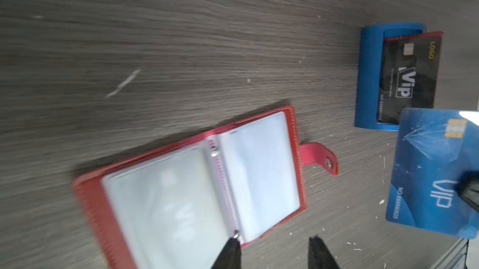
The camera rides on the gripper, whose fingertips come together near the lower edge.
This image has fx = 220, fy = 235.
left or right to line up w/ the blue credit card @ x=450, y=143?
In this image, the blue credit card @ x=450, y=143 sits on the gripper's right.

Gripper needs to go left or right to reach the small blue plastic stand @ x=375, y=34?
To grasp the small blue plastic stand @ x=375, y=34, the jaws have to slide right.

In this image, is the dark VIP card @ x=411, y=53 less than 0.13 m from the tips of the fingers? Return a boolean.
False

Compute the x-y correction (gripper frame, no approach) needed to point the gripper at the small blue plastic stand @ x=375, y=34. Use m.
Aligning the claw with the small blue plastic stand @ x=375, y=34 in the gripper frame takes 0.110 m right and 0.073 m up.

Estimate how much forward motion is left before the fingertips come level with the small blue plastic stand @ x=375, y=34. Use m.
The remaining forward travel before the fingers are even with the small blue plastic stand @ x=375, y=34 is 0.177 m.

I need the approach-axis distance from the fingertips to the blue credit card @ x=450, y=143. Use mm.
The approach depth from the fingertips to the blue credit card @ x=450, y=143 is about 48 mm.

